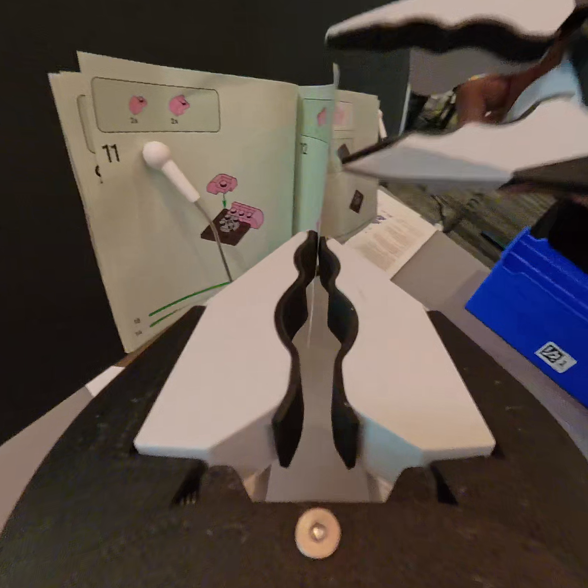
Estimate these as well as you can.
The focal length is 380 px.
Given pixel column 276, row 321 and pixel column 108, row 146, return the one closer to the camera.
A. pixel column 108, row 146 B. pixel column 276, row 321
B.
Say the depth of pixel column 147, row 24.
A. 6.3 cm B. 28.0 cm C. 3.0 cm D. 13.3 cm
D.
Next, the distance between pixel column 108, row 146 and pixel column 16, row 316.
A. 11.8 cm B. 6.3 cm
B.
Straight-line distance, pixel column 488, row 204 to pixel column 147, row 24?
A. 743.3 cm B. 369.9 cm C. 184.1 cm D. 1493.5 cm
B.
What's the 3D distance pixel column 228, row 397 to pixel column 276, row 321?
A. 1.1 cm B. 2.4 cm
B.
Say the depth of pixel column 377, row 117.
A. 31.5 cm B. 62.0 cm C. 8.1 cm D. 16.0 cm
A.
